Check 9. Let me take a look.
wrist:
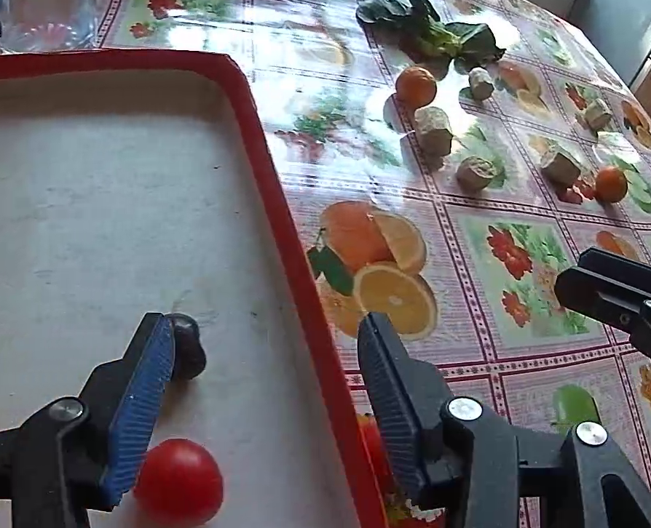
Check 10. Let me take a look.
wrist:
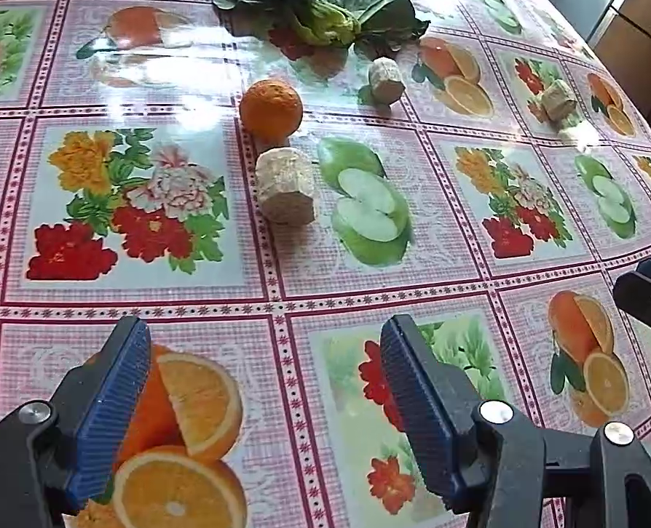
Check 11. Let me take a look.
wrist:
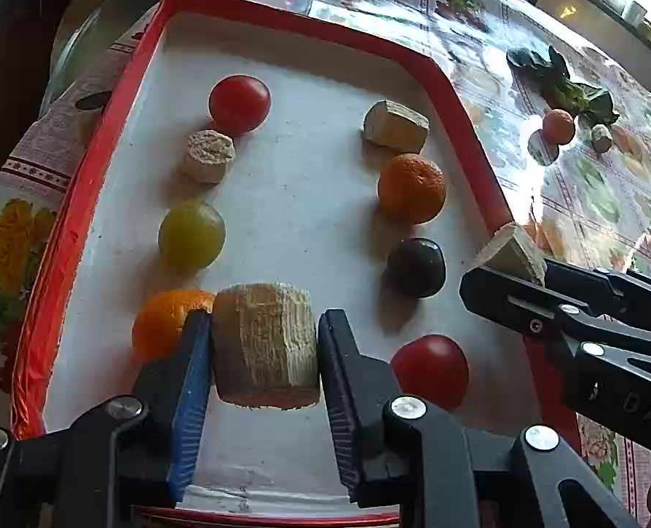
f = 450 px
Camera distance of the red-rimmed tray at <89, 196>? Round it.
15 cm
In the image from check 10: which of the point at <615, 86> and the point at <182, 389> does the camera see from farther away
The point at <615, 86>
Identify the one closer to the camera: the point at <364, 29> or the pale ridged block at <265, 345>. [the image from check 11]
The pale ridged block at <265, 345>
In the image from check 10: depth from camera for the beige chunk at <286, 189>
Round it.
20 cm
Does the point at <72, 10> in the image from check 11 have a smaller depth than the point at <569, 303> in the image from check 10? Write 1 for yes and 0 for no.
0
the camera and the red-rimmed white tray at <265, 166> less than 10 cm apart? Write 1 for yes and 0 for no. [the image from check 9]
0
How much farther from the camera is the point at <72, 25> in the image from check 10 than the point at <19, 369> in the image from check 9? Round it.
9 cm
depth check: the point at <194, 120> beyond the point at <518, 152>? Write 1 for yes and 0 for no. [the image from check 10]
0
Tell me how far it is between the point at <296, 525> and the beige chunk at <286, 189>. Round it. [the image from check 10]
14 cm
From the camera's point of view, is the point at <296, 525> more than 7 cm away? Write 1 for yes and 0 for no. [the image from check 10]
1
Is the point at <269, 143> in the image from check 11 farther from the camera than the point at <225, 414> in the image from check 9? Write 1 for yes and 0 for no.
1
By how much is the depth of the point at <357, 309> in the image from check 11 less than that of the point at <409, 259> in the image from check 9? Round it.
6 cm
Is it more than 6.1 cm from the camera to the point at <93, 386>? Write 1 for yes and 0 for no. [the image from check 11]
1
